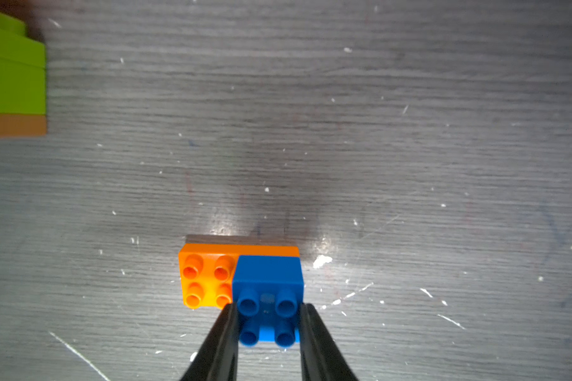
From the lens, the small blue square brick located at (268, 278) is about 3 inches away.
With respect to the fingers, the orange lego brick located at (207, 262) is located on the left.
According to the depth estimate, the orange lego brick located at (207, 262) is 4 inches from the camera.
